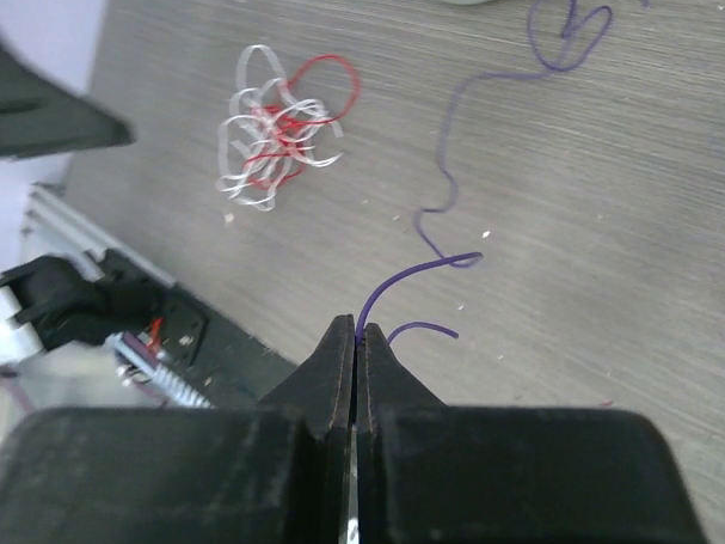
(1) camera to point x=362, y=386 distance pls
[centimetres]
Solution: 9.0
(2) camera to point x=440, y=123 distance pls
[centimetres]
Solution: 38.2
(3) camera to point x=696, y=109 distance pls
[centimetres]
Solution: 29.7
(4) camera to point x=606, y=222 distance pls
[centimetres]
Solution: 32.5
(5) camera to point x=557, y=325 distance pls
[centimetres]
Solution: 34.3
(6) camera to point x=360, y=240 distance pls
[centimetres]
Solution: 42.3
